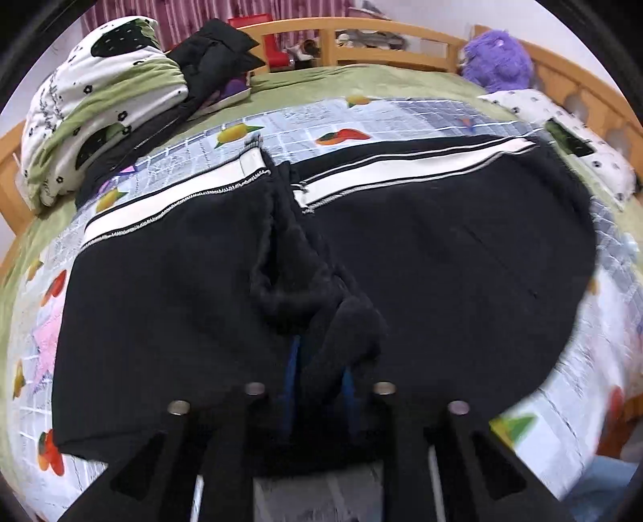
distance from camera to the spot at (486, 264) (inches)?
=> about 6.2 in
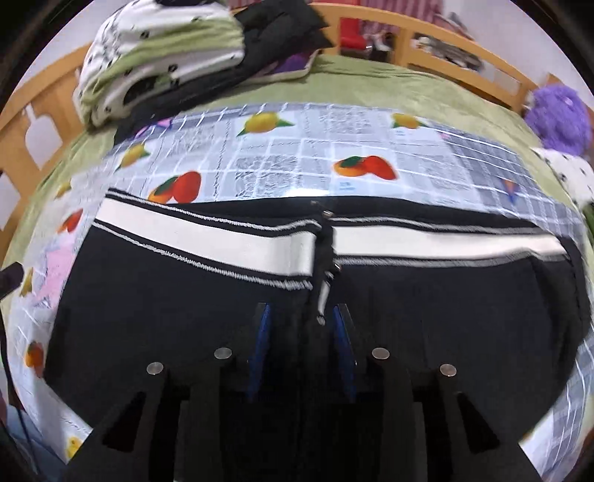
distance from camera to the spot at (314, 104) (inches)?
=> about 14.6 in
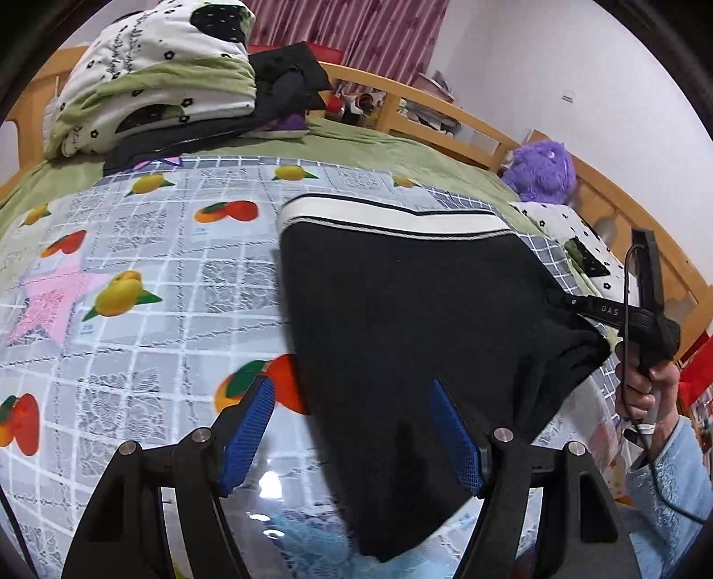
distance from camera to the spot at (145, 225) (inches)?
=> about 10.1 in
